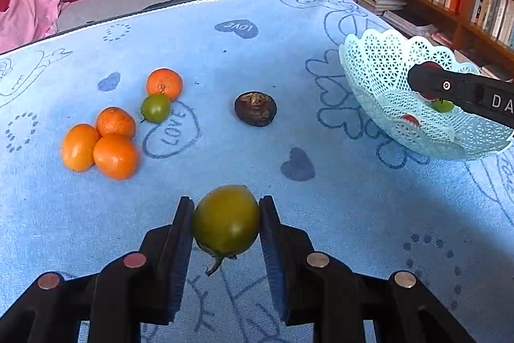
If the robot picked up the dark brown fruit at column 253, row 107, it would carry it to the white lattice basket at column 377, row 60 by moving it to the right in the frame.
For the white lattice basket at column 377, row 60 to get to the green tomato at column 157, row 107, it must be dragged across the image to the left.
